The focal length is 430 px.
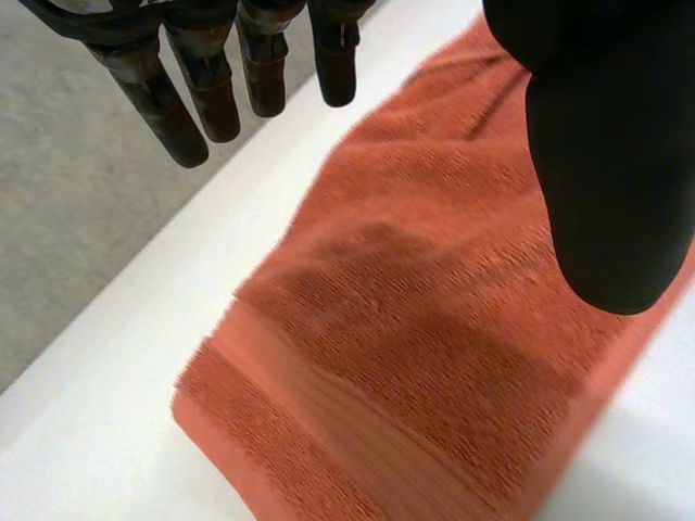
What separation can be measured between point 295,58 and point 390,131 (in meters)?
0.427

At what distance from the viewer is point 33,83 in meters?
0.476

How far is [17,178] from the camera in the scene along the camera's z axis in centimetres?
49.0

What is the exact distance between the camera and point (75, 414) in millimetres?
375

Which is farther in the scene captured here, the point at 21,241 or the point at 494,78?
the point at 21,241

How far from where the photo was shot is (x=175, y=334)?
0.366 m

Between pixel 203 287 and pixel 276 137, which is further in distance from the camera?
pixel 276 137

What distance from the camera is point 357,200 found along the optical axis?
27.2cm

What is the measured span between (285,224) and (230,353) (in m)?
0.162

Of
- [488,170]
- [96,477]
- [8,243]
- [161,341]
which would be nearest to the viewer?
[488,170]

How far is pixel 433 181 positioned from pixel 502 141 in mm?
44

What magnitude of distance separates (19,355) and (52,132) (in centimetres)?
27.8

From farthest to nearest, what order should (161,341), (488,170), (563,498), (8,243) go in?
1. (8,243)
2. (161,341)
3. (488,170)
4. (563,498)

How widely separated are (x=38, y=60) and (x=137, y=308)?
30.3cm

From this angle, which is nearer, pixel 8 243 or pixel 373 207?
pixel 373 207

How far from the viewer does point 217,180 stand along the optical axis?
58.3 centimetres

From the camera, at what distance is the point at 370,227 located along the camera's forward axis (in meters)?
0.244

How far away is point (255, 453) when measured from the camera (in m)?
0.195

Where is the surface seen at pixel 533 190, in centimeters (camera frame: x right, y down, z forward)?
(9.4, -3.8, 21.6)

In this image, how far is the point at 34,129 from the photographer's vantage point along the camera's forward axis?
19.19 inches

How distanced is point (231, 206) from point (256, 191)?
1.48 inches

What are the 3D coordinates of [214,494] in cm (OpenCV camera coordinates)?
(-7.1, 12.3, 22.5)

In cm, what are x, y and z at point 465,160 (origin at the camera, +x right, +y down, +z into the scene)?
(6.6, -5.9, 24.1)
